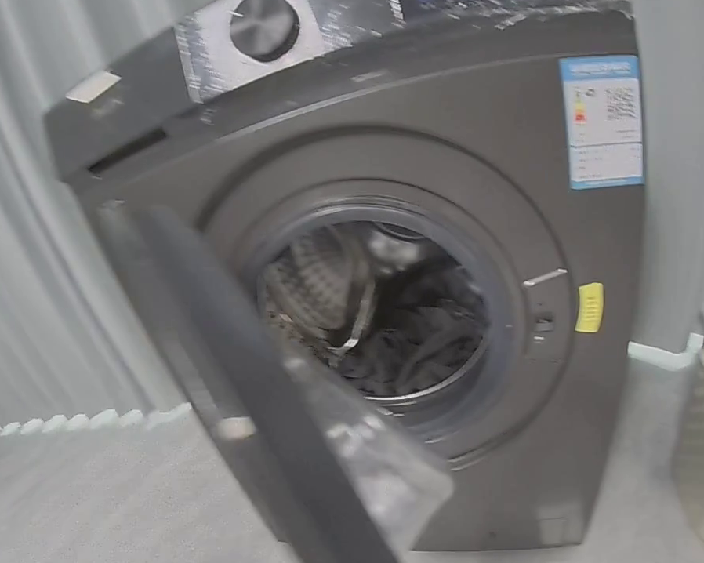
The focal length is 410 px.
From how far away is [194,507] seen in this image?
2.830 feet

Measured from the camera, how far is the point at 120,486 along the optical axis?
100.1 cm

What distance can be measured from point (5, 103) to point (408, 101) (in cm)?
118.2

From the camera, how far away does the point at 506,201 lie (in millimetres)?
370

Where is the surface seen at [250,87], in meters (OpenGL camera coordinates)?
(-0.086, 0.176, -0.355)

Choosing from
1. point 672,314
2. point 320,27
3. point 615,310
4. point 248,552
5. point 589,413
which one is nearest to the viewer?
point 320,27

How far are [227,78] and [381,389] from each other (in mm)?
480

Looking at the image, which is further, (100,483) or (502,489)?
(100,483)

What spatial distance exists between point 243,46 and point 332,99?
89mm

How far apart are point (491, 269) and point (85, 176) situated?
0.453 m

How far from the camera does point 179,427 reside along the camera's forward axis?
121.4 centimetres

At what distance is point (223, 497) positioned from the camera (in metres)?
0.877

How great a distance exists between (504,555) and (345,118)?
709 millimetres

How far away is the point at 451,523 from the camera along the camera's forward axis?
56.5 centimetres

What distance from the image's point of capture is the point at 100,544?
797mm

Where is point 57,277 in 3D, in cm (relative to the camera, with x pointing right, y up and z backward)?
(-91.6, 5.9, -111.8)

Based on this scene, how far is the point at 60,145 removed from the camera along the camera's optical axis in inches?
16.07

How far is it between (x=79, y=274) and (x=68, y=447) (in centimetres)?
75.3

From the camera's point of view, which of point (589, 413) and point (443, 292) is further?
point (443, 292)

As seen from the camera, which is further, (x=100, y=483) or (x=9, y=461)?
(x=9, y=461)

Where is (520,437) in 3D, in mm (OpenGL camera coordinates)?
(216, -187, -467)

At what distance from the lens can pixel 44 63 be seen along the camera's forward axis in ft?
2.799

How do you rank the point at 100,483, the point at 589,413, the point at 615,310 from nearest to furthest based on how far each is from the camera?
the point at 615,310
the point at 589,413
the point at 100,483
